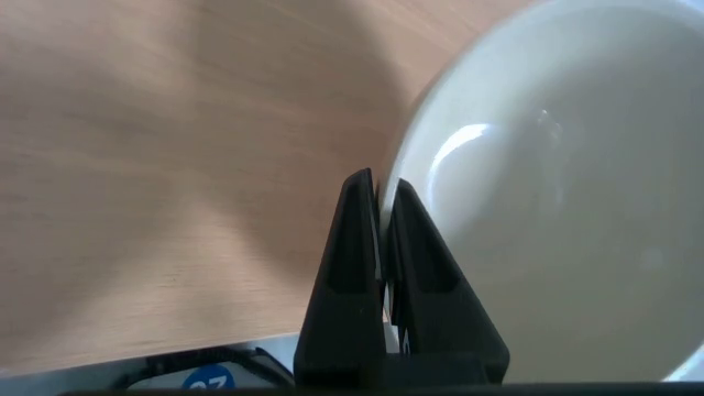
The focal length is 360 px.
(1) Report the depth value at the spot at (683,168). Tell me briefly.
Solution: The spot at (683,168) sits 0.138 m from the camera.
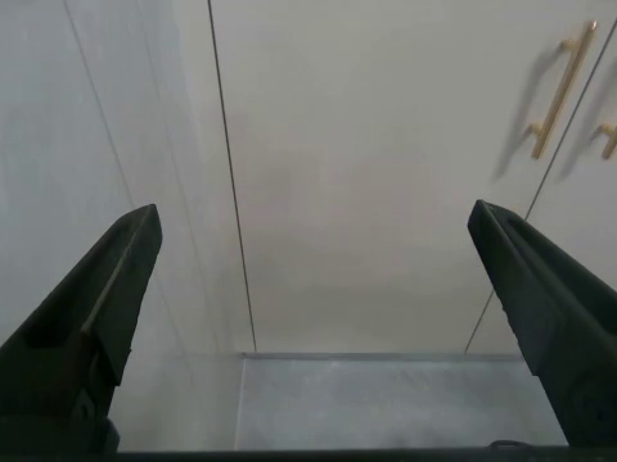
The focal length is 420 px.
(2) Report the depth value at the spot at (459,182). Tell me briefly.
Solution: The spot at (459,182) sits 0.538 m from the camera.
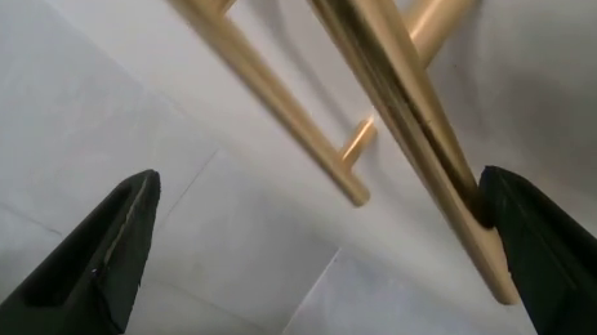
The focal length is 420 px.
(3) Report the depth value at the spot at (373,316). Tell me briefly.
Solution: The spot at (373,316) sits 0.745 m from the camera.
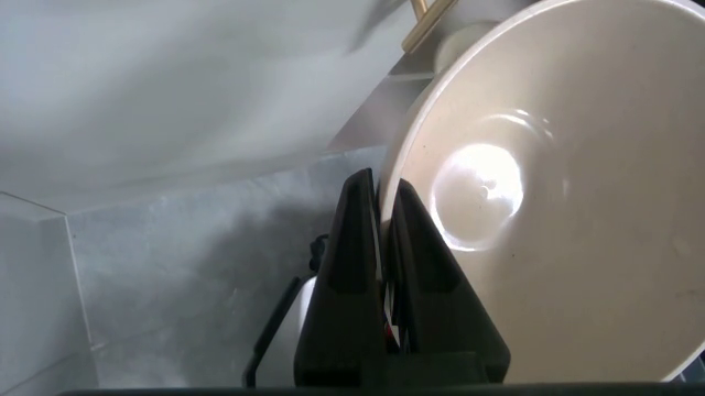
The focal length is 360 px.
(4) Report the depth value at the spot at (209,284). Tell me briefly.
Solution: The spot at (209,284) sits 0.694 m from the camera.
